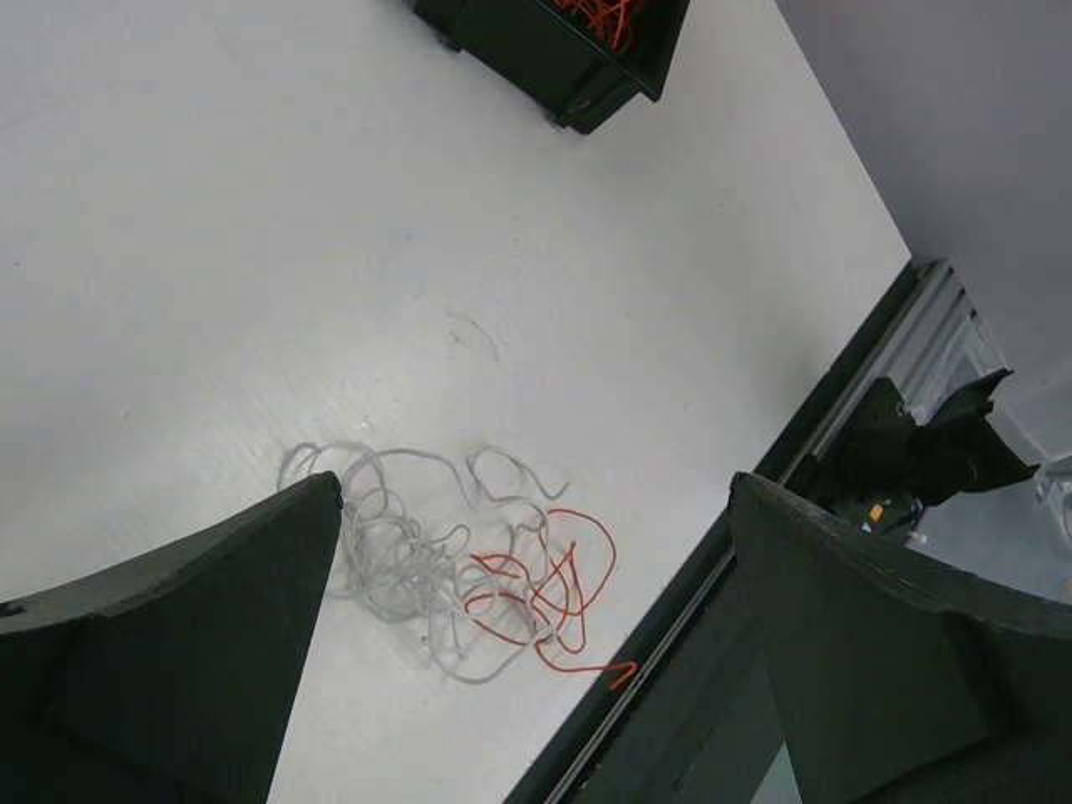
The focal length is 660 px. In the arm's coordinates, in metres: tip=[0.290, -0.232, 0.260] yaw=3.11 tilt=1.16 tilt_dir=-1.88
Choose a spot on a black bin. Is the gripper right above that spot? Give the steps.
Black bin: at (533, 42)
Where the gripper would land: (300, 517)
Gap right in the picture: about 0.110 m
Gap up in the picture: about 0.301 m
Picture right, in the arm's axes = (cos(yaw), sin(yaw)) = (cos(3.11), sin(3.11)) = (-1.000, 0.032)
Picture up, in the arm's axes = (-sin(yaw), cos(yaw)) = (-0.032, -1.000)
Move = gap right * picture right + gap up * picture up = 0.110 * (-1.000, 0.032) + 0.301 * (-0.032, -1.000) = (-0.120, -0.297) m
New position = tip + move = (0.290, -0.232) + (-0.120, -0.297) = (0.170, -0.529) m
Length of the move = sqrt((-0.120)^2 + (-0.297)^2) = 0.320 m
Lined up (within 0.02 m)? 0.320 >= 0.02, so no
